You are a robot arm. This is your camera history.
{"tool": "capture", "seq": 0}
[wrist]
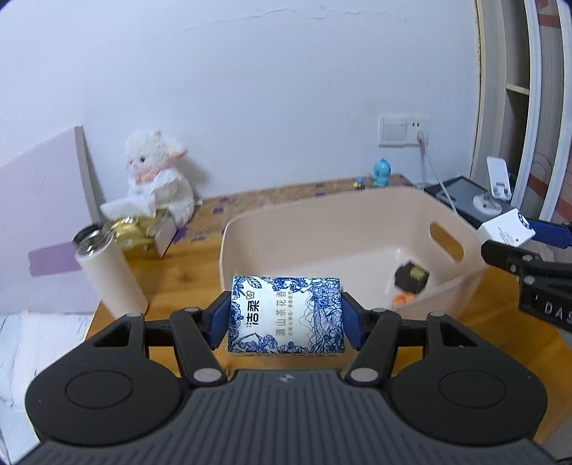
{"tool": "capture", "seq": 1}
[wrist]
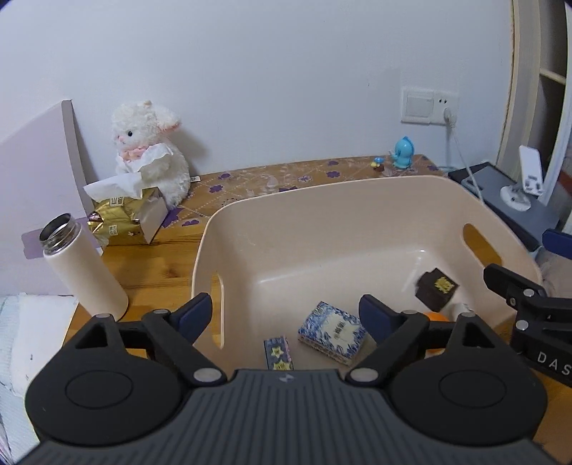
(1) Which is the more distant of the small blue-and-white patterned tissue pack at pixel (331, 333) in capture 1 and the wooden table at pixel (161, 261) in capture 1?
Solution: The wooden table is farther.
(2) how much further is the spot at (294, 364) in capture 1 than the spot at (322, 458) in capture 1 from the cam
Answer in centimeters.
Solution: It's 21.7 cm deeper.
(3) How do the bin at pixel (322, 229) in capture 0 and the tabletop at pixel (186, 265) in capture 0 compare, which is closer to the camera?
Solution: The bin.
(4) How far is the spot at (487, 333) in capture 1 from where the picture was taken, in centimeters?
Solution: The depth is 7.0 cm.
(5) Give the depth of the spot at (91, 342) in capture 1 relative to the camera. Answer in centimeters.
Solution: 7.2 cm from the camera.
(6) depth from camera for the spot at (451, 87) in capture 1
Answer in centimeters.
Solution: Close to 50.3 cm.
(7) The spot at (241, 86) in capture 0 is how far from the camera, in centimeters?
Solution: It's about 54.9 cm away.
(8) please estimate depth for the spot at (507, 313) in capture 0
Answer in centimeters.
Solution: The spot at (507, 313) in capture 0 sits about 28.5 cm away.
